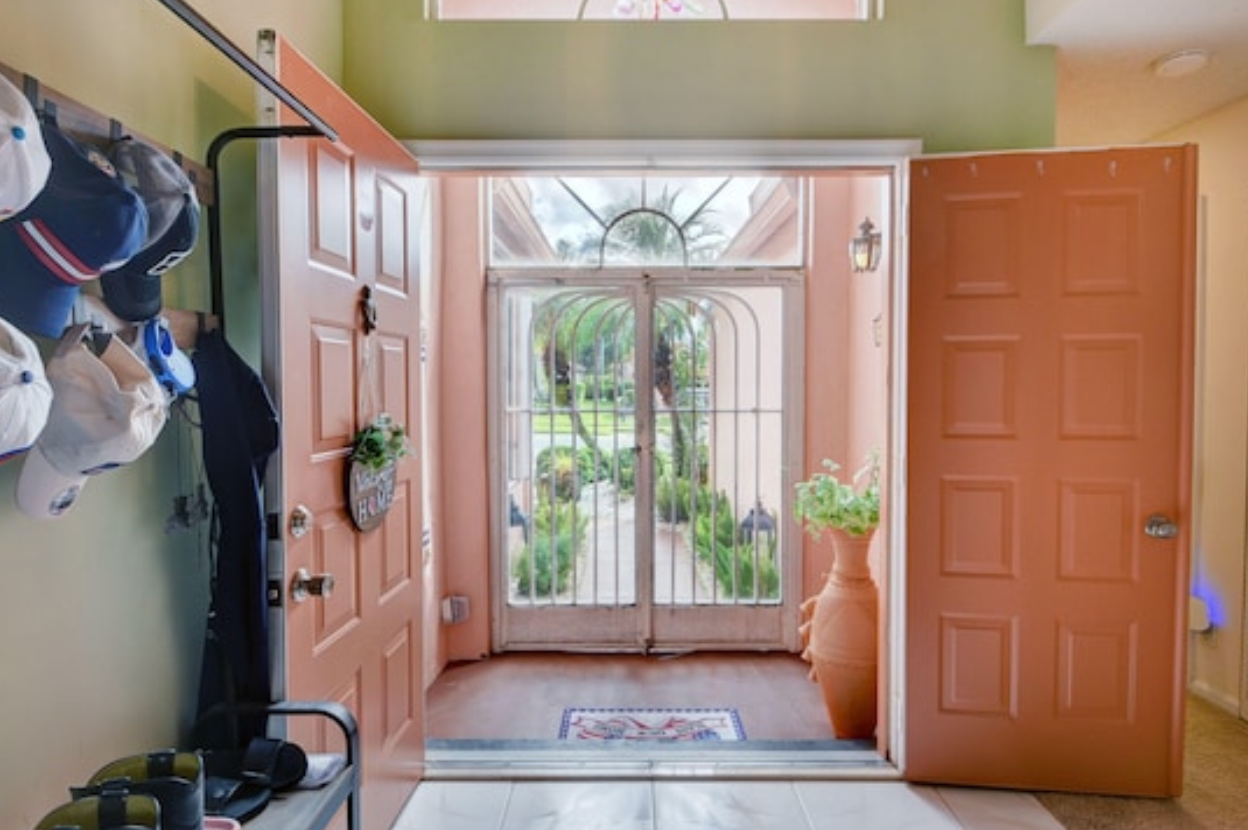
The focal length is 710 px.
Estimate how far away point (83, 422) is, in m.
1.02
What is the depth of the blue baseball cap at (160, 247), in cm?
117.2
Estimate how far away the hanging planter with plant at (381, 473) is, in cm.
188.0
